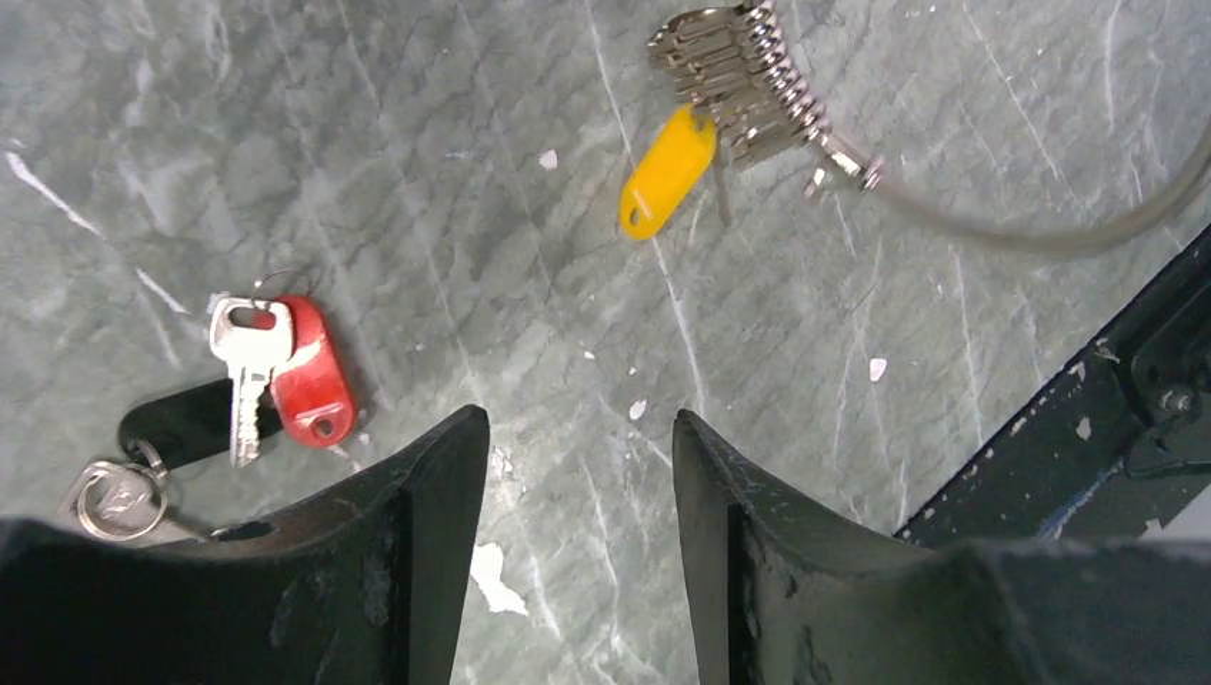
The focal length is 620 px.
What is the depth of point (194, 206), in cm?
17.9
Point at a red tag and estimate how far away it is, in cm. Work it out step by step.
Position in the image: (313, 398)
Edges: (272, 383), (336, 359)
Span in the image = √((336 − 272)² + (383 − 359)²) = 68 px
Physical span ≈ 2.0 cm
Distance = focal length × physical span / span in the image = 620 × 2.0 / 68 = 18.2 cm
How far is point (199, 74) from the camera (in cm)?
17.3
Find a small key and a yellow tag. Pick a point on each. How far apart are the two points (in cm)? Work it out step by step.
Small key: pixel (254, 350), depth ≈ 18.6 cm
Yellow tag: pixel (670, 170), depth ≈ 20.5 cm
Gap in the image plane ≈ 14.1 cm
Depth gap = 20.5 − 18.6 = 1.9 cm
Distance = √(gap in the image plane² + depth gap²) = √(14.1² + 1.9²) = 14.2 cm
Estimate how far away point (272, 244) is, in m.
0.187
